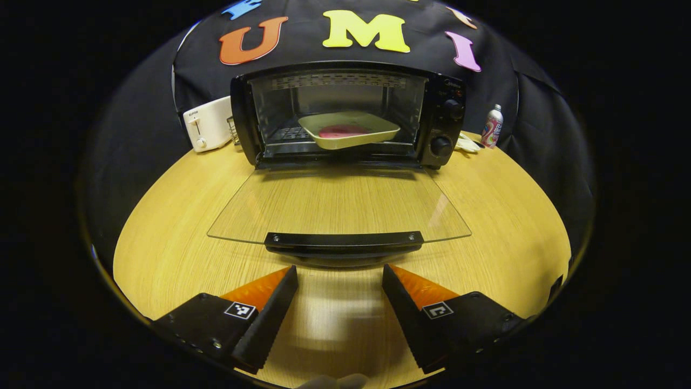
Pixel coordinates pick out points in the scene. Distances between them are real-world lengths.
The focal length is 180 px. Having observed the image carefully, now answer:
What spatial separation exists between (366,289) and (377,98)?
0.391 metres

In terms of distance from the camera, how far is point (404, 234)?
136 mm

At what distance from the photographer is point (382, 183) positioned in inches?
9.67

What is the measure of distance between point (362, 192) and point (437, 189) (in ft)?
0.382

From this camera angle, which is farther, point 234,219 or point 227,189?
point 227,189

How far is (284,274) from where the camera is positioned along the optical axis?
0.122 meters

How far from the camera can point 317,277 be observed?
0.143 metres

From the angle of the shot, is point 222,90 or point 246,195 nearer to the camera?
point 246,195

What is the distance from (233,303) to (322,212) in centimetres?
15.2

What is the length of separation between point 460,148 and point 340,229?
1.299ft

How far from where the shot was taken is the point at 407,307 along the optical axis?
0.261 ft

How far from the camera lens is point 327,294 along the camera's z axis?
0.130 metres

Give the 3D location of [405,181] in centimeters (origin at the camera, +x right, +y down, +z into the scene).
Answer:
(9.2, -2.9, 24.8)

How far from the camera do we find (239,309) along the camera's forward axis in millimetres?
60

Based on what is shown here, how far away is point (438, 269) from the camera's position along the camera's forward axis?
0.142 metres

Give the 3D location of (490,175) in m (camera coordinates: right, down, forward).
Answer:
(0.319, -0.057, 0.272)

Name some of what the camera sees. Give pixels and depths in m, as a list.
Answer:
- pink food (343, 131): 0.241 m

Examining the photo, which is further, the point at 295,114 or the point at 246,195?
the point at 295,114
